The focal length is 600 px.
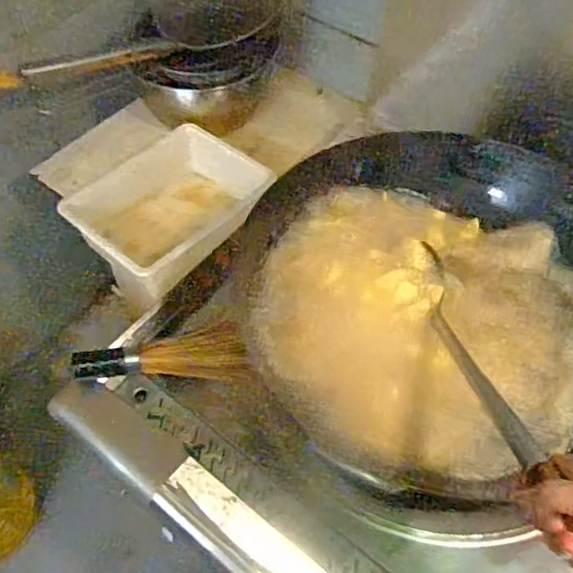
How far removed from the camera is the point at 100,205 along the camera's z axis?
42.43 inches

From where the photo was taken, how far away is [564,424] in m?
0.72

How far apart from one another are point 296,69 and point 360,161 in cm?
45.4

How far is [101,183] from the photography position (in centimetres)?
107.3

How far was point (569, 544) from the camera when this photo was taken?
44.2 cm

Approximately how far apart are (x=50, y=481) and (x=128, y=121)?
3.062 feet

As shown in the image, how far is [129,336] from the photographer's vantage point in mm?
899

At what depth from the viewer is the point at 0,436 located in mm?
1471

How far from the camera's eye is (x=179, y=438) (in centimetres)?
85.9

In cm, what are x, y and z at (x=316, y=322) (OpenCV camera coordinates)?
(3.6, 4.8, 75.1)

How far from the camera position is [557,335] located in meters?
0.79

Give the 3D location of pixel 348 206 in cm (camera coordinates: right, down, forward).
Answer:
(8.5, -10.9, 87.0)

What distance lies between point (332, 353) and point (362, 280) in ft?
0.34

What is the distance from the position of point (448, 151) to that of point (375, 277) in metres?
0.25

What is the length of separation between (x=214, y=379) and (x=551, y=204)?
1.754ft

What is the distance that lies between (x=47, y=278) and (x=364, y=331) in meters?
1.03

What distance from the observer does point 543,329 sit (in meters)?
0.80

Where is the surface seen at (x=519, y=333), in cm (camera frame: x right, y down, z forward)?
(30.0, 6.5, 79.6)
